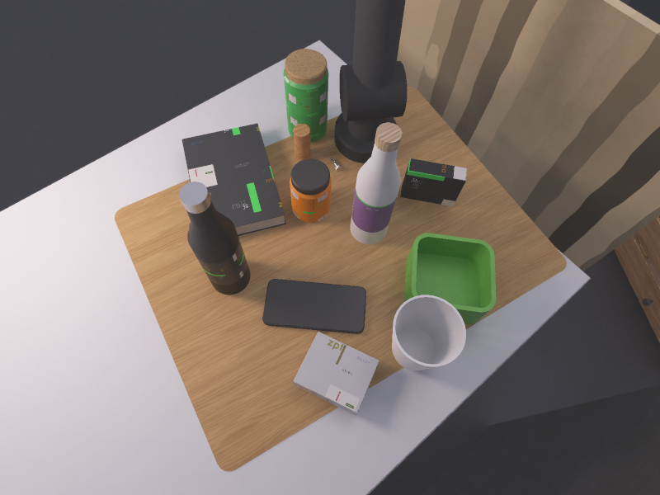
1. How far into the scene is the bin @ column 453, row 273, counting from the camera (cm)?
69.0
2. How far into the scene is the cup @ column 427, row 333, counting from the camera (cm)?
64.5
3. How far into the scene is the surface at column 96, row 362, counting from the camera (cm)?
61.9
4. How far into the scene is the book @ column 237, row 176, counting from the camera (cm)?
72.6
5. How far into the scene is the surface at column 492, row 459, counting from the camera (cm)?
108.8
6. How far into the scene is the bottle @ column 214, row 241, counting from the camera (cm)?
53.0
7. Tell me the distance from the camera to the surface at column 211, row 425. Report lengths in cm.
58.7
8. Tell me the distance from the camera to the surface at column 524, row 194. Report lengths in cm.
105.4
